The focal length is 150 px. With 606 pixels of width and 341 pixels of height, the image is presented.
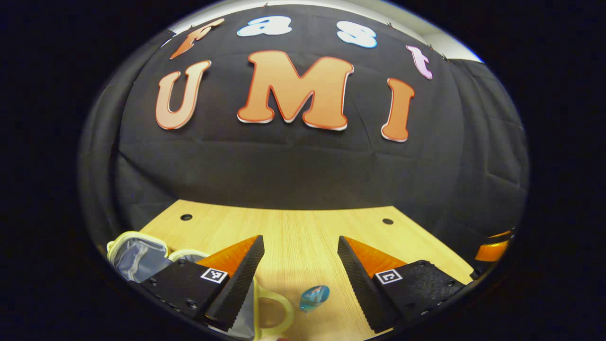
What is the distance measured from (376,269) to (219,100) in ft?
1.99

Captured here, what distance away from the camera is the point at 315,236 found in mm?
476

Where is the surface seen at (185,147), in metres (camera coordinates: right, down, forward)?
(-0.450, -0.116, 0.447)

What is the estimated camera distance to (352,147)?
537mm

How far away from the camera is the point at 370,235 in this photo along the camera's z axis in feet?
1.57

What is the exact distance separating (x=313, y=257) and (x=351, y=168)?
0.39 metres

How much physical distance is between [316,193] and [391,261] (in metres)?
0.51

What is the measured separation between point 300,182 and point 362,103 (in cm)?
41.7

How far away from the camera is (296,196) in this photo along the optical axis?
58.9 centimetres

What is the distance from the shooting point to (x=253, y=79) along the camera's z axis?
1.314 feet

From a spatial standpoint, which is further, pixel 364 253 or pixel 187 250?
pixel 187 250

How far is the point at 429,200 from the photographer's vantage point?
0.58m

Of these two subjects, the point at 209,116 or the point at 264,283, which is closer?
the point at 264,283

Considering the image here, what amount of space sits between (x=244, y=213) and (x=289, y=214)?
0.602 feet

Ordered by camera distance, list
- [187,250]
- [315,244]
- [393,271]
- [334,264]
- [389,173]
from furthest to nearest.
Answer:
[389,173] > [315,244] > [334,264] > [187,250] > [393,271]

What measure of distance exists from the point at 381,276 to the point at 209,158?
1.941ft

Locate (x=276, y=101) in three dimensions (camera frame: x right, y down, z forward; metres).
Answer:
(-0.085, -0.268, 0.437)

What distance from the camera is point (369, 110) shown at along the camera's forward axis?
0.49m

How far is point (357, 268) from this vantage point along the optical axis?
84 mm

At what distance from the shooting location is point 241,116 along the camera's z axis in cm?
44.6

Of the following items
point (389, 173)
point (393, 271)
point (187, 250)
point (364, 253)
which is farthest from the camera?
point (389, 173)

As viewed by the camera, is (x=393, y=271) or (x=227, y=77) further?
(x=227, y=77)

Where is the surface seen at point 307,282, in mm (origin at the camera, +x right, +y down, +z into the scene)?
(12, 308, 285)
